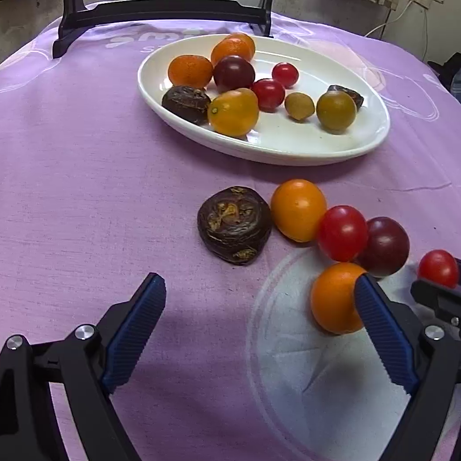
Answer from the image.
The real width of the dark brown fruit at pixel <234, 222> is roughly 0.042 metres.
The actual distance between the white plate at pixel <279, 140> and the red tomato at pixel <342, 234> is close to 0.114 metres.
